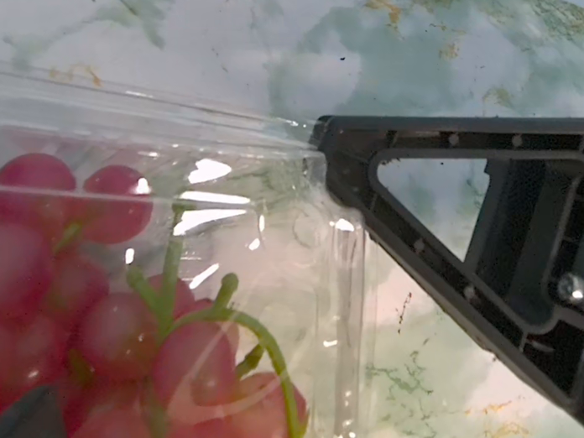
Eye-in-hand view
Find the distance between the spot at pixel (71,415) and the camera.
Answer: approx. 0.129 m
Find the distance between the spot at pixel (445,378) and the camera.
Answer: approx. 0.247 m
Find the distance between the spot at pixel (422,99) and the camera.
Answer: approx. 0.242 m
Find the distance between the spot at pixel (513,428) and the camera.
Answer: approx. 0.269 m
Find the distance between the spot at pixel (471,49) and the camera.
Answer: approx. 0.259 m
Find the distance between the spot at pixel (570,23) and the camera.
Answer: approx. 0.303 m
